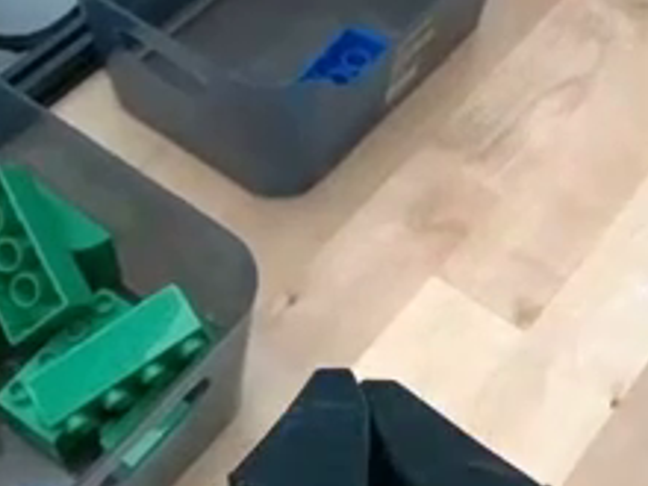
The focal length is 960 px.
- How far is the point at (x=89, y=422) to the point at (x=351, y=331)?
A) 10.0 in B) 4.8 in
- B
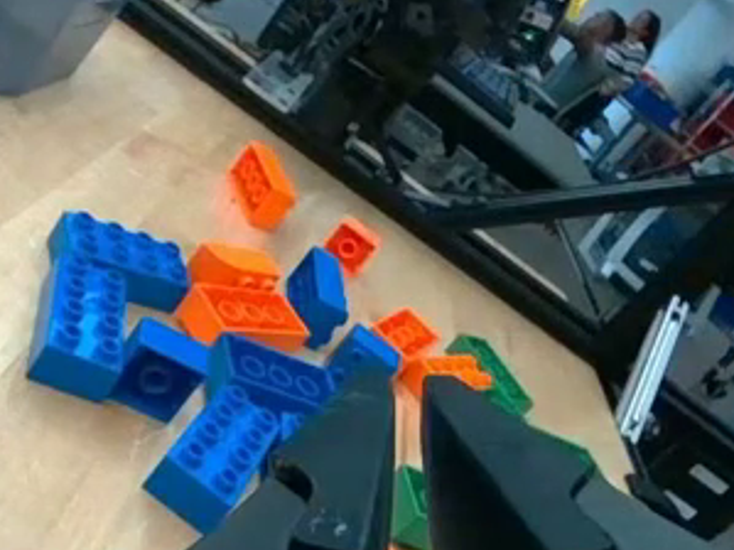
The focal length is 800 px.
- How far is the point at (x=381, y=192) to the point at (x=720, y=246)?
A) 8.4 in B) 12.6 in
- B
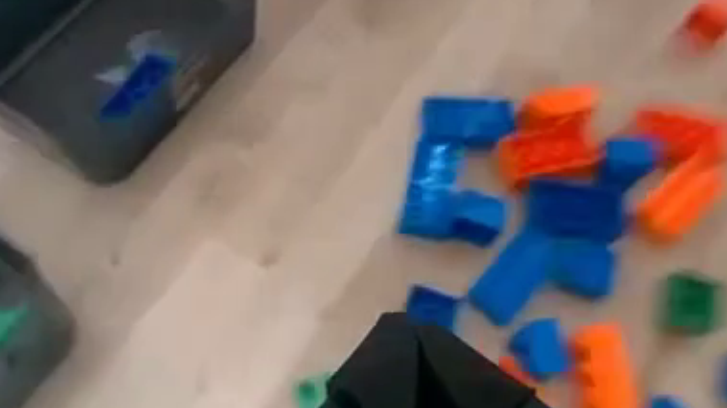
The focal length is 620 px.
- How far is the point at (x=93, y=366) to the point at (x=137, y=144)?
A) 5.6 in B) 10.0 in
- A
